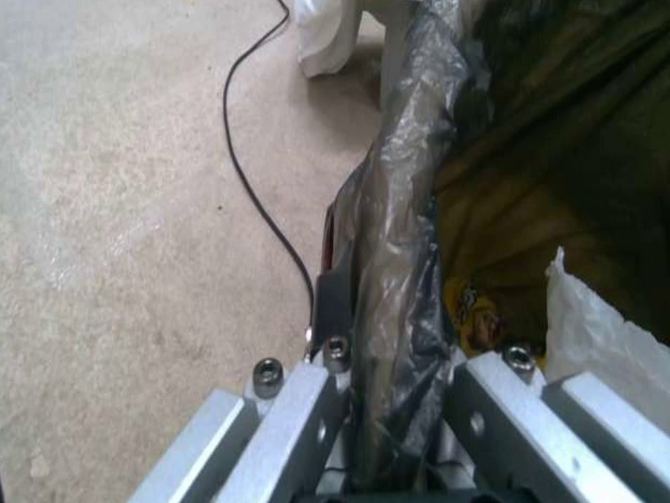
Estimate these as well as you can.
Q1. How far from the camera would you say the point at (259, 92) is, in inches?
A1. 26.3 in, roughly.

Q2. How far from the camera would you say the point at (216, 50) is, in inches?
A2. 28.3 in, roughly.

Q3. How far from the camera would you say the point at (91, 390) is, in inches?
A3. 14.9 in, roughly.

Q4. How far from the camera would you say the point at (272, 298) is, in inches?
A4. 17.7 in, roughly.

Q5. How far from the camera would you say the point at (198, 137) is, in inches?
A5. 23.2 in, roughly.

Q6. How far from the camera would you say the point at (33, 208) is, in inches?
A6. 19.2 in, roughly.

